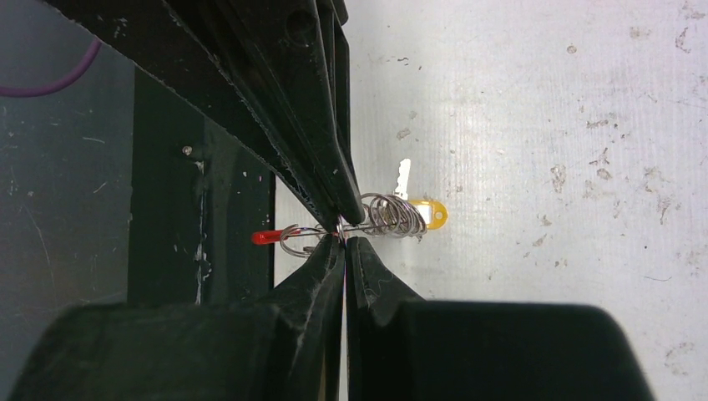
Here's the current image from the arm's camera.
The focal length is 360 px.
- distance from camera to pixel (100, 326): 3.3 cm
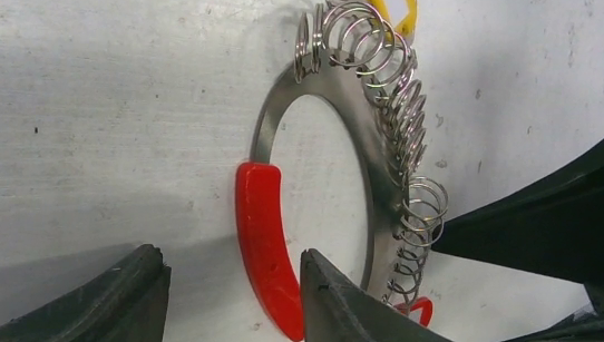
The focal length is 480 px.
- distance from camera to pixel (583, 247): 24.5 cm
